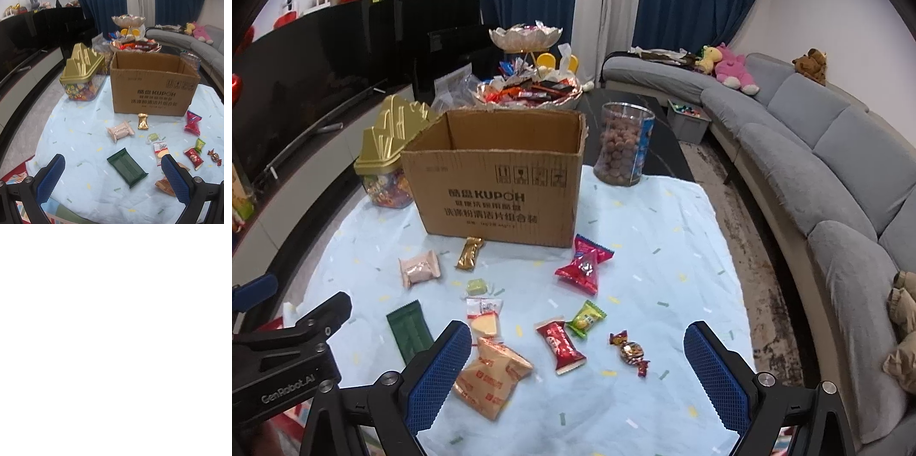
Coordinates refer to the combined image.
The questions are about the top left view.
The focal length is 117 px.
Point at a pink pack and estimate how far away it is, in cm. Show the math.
Pixel: (120, 131)
Edge pixels: (110, 135), (130, 126)
Apparent span = sqrt((130 - 110)^2 + (135 - 126)^2) = 22 px
Actual span: about 5.9 cm
Depth = focal length * actual span / apparent span = 117 * 5.9 / 22 = 31.4 cm
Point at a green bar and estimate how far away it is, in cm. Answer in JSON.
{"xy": [126, 169], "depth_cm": 25.2}
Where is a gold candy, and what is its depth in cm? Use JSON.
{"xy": [142, 120], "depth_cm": 33.3}
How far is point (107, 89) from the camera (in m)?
0.454
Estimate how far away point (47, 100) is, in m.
1.159
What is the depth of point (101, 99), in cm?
41.8
